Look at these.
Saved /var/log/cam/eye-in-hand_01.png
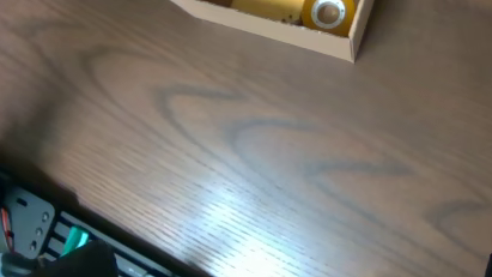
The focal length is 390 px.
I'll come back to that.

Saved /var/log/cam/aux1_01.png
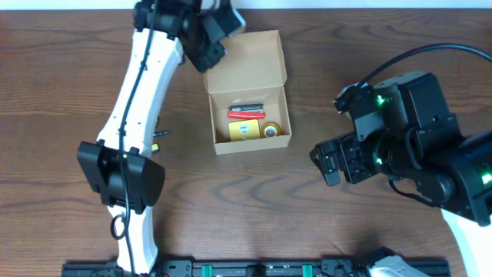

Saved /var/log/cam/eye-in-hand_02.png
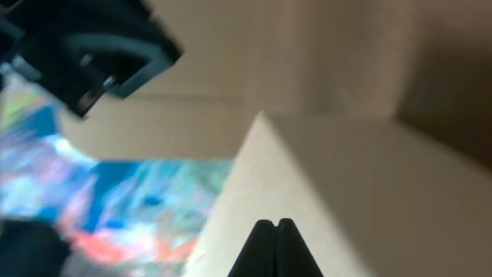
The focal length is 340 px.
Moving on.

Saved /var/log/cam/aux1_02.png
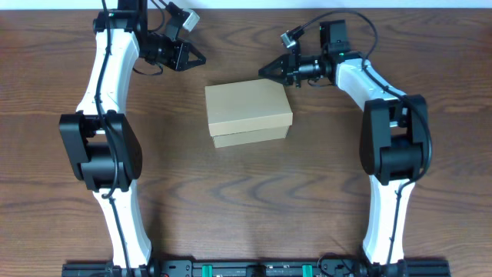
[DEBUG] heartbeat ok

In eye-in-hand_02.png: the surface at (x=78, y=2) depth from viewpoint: 221 millimeters
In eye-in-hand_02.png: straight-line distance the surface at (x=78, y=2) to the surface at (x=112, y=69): 46 millimeters
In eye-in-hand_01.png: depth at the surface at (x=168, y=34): 467 millimeters
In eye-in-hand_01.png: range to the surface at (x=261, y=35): 432 millimeters
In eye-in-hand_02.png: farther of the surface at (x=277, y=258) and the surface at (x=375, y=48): the surface at (x=375, y=48)
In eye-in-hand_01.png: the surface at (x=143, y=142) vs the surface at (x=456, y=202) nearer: the surface at (x=456, y=202)
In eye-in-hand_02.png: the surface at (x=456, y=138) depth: 168 millimeters
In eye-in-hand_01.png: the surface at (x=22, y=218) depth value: 490 millimeters
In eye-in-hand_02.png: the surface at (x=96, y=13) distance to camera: 218 millimeters
